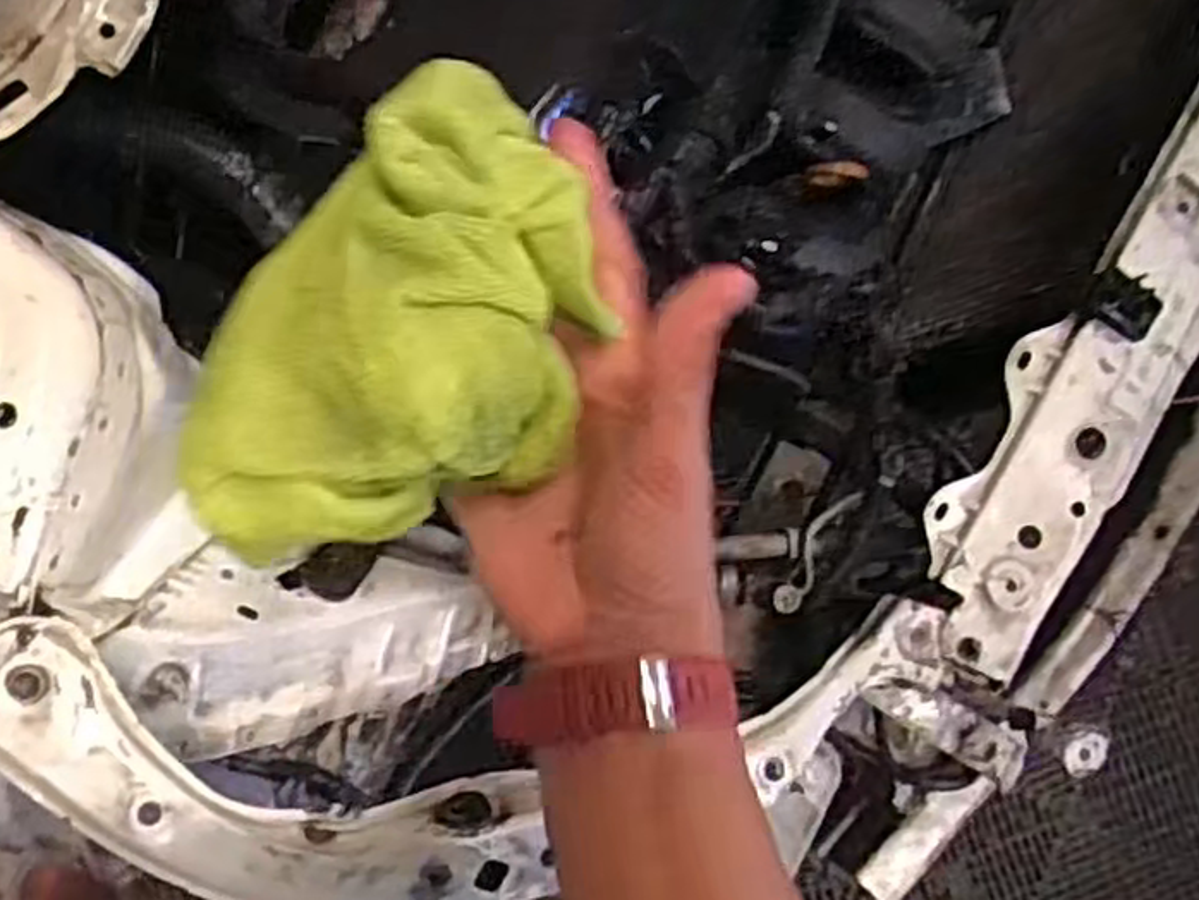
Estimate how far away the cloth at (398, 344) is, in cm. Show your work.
Endpoints: (555, 152), (251, 565)
Physical size ≈ 15.5 cm
Size in the image = √((555 - 251)² + (565 - 152)²) = 513 px
Focal length ≈ 1150 px
Depth = focal length · physical size / size in the image = 1150 · 15.5 / 513 = 34.7 cm
